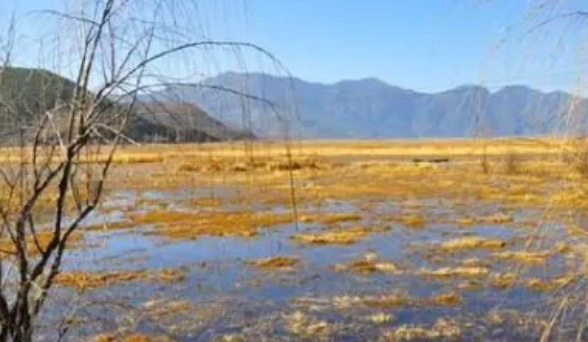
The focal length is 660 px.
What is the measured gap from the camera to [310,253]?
766 inches

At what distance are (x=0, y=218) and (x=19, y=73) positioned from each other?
1.63 m

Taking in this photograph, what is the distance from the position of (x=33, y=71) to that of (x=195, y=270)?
36.0 ft

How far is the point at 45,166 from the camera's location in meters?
7.06

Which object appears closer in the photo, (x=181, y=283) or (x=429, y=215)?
(x=181, y=283)

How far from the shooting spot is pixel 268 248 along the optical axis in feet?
68.9

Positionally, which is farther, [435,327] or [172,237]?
[172,237]

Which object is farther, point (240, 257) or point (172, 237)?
point (172, 237)

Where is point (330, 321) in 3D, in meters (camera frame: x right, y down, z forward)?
(0.67, 2.75, 12.01)

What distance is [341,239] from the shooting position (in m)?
21.6

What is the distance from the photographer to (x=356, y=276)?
52.2 feet

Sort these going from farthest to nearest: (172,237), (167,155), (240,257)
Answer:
(172,237)
(240,257)
(167,155)

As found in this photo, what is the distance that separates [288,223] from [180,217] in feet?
17.5

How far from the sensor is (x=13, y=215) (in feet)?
29.4

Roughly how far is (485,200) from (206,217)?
14.0 meters

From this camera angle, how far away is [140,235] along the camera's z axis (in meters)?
24.2

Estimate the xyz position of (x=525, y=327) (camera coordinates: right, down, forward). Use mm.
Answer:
(3948, 2668, 10979)

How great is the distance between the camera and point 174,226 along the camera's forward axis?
86.2ft

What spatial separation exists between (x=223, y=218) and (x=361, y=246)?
942cm

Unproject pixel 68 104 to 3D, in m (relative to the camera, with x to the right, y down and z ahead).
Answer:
(-2.25, -0.66, 6.85)

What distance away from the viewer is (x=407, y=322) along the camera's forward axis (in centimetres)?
1166

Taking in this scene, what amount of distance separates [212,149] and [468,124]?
3.30m

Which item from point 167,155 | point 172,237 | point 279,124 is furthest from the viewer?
point 172,237
